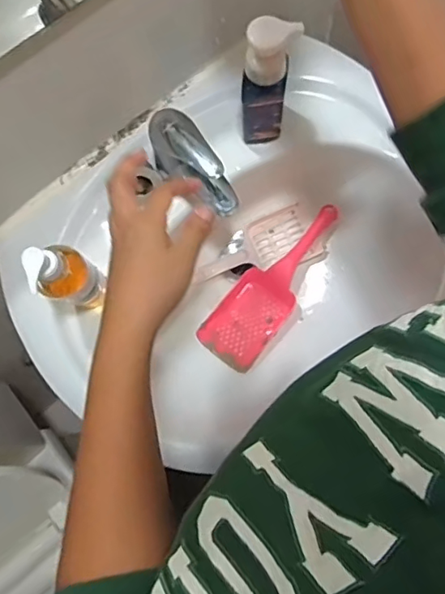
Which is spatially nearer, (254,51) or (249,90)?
(254,51)

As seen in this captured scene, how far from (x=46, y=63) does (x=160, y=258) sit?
36.3cm

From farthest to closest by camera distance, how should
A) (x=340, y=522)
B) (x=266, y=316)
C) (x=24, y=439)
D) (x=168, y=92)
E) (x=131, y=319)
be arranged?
(x=24, y=439)
(x=266, y=316)
(x=168, y=92)
(x=131, y=319)
(x=340, y=522)

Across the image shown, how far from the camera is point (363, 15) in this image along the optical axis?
0.314 metres

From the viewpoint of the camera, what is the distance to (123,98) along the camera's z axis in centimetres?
68.0

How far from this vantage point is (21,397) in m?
1.009

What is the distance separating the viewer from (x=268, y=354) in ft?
2.450

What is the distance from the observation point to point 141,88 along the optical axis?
0.675 meters

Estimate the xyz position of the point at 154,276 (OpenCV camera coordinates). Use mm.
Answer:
(-50, -16, 404)

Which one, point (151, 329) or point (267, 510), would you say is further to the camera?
point (151, 329)

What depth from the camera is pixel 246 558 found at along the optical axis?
252 mm

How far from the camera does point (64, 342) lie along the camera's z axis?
0.657 meters

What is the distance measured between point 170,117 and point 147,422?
34.4 centimetres

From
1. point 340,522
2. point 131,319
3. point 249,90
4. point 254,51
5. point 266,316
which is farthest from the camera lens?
point 266,316

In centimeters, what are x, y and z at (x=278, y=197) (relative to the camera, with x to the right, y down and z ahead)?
(8.3, -14.7, 79.0)

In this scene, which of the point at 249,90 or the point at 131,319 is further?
the point at 249,90

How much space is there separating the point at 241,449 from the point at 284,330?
466mm

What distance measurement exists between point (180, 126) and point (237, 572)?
0.451 m

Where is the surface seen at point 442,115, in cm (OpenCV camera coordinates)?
(13.1, -10.8, 31.2)

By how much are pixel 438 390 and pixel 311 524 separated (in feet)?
0.273

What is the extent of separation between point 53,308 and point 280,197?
0.353 m

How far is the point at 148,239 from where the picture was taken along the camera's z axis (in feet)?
1.357

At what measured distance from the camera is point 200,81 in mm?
684
